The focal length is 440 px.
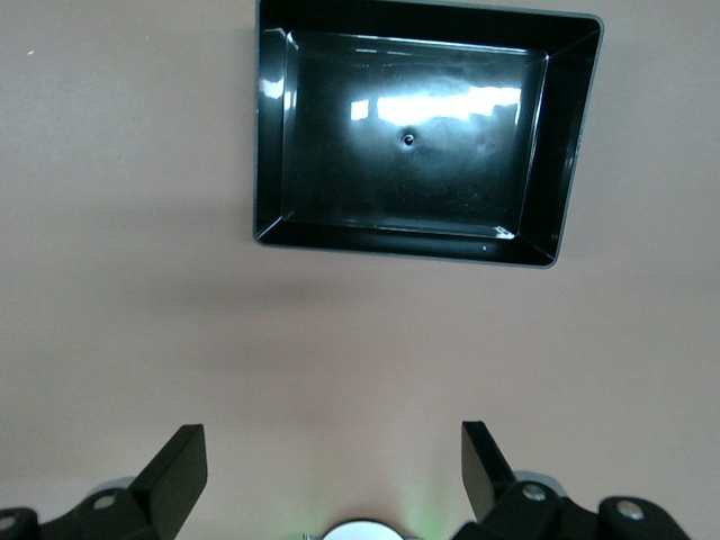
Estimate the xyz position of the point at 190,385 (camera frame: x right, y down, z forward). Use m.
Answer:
(-0.247, 0.163, 0.622)

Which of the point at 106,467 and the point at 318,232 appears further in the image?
the point at 106,467

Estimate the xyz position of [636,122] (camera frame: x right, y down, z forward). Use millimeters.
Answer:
(322, -177, 508)

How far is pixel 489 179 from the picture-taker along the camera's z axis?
0.532 meters

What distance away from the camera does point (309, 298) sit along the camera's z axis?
58.0 cm

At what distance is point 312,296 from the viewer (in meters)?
0.579

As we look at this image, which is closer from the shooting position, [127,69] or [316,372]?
[127,69]

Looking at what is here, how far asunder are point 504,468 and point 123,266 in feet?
1.907

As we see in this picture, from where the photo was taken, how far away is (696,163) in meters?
0.518

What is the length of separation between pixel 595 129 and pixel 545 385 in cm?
34.2

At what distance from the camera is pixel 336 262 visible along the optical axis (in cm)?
56.6

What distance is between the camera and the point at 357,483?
2.177ft

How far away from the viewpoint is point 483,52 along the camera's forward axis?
493 millimetres

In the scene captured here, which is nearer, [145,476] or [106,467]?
[145,476]

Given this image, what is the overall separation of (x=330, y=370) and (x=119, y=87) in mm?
442

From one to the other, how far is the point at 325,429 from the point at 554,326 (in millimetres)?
353

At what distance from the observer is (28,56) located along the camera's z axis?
50.2 centimetres
